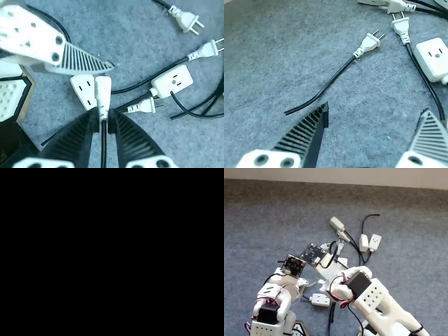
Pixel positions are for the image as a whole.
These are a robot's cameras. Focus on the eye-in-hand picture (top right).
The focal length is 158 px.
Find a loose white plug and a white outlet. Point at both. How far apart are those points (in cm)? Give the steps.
Loose white plug: at (370, 41), depth ≈ 21.8 cm
White outlet: at (434, 58), depth ≈ 17.9 cm
Difference across the image ≈ 7.0 cm
Depth difference = 21.8 - 17.9 = 3.9 cm
Distance = √(difference across the image² + depth difference²) = √(7.0² + 3.9²) = 8.0 cm
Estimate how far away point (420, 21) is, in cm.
22.4
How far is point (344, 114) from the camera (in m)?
0.200
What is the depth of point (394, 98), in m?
0.192
